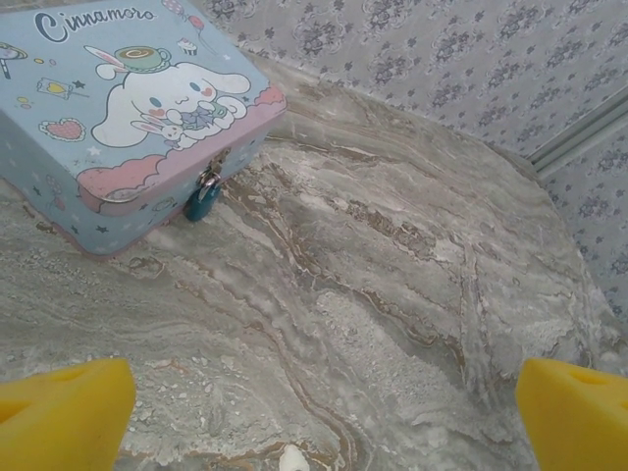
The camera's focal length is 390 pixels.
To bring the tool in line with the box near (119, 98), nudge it left.
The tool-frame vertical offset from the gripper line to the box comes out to 1.9 inches up.
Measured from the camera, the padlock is 11.0 inches away.
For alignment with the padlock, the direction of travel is left.
